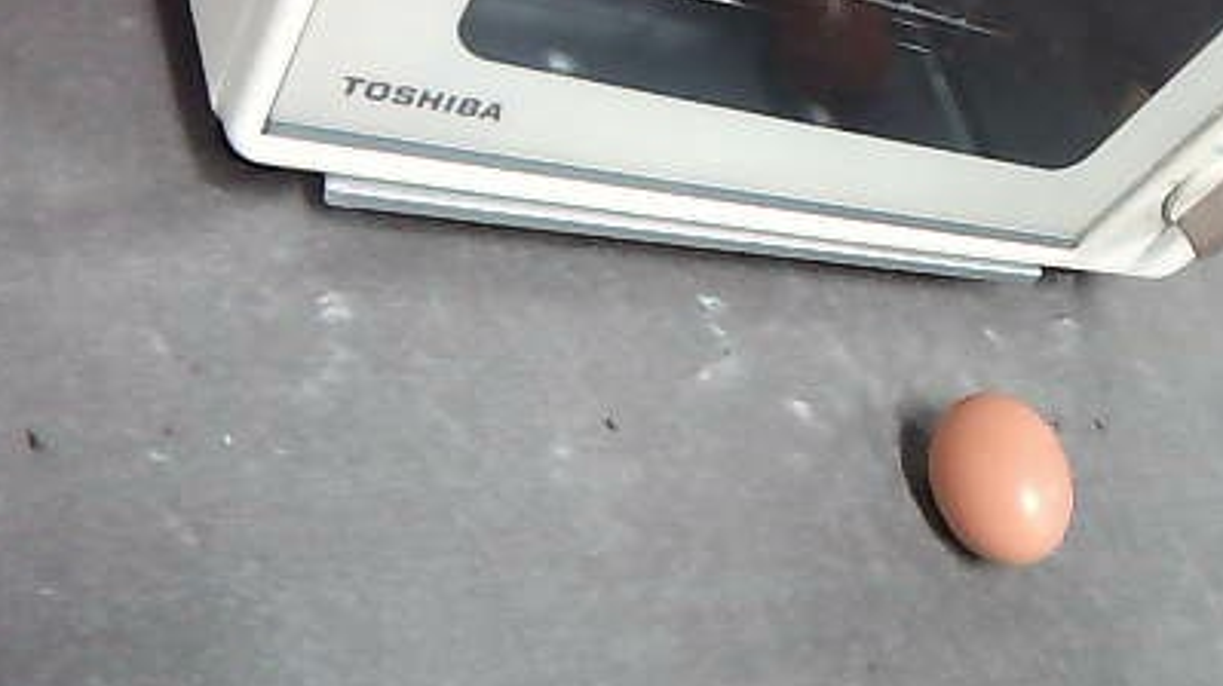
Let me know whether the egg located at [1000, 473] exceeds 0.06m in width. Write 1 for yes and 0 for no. 0
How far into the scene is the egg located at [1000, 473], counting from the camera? The camera is 43.8cm from the egg located at [1000, 473].
